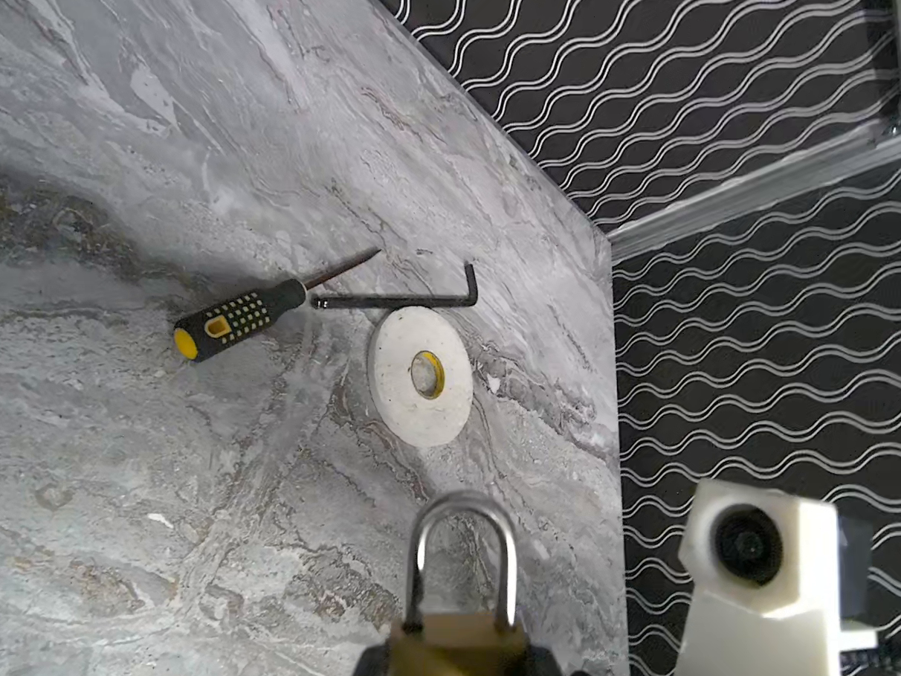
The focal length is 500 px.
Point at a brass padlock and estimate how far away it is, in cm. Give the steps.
Pixel: (456, 654)
Opposite edges: (390, 639), (527, 639)
Span in pixels = 527 - 390 = 137 px
True span ≈ 2.4 cm
Distance = focal length × true span / span in pixels = 500 × 2.4 / 137 = 8.8 cm
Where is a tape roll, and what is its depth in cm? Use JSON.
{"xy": [422, 378], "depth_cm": 45.0}
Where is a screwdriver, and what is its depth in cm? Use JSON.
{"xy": [218, 326], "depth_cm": 29.5}
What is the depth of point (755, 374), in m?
0.67
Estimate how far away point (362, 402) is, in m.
0.40
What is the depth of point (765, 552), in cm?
14.1
